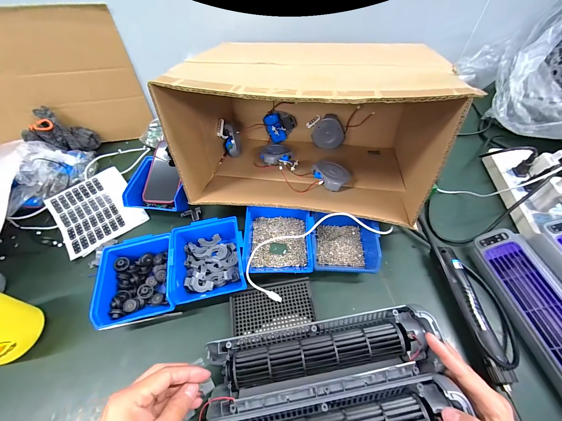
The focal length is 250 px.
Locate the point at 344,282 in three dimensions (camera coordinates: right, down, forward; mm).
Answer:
(111, 126, 441)

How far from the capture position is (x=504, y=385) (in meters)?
0.33

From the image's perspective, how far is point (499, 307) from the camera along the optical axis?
0.41 meters

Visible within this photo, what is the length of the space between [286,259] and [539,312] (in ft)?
1.26

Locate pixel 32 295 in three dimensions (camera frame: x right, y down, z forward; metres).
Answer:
(-0.459, 0.157, 0.464)

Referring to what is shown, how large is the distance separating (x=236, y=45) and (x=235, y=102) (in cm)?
13.4

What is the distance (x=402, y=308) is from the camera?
0.36 m

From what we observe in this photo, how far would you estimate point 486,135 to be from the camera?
2.121 feet

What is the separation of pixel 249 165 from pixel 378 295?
0.38 metres

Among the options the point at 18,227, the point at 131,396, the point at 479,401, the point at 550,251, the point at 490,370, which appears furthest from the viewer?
the point at 18,227

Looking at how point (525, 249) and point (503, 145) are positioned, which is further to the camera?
point (503, 145)

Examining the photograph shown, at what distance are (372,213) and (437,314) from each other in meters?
0.20

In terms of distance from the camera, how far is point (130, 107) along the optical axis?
67.5cm

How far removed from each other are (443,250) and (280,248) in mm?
286

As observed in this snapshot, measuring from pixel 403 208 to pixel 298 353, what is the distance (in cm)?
30.7

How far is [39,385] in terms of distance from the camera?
39.4 cm

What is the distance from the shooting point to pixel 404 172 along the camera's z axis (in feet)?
1.79

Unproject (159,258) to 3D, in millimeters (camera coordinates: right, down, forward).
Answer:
(-224, 88, 463)

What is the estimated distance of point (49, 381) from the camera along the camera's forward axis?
0.40 m

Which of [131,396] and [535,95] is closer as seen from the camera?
[131,396]

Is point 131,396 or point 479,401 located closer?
point 131,396

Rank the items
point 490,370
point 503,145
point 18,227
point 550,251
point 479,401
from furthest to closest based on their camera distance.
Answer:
1. point 503,145
2. point 18,227
3. point 550,251
4. point 490,370
5. point 479,401

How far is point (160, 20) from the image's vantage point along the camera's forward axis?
2.536ft
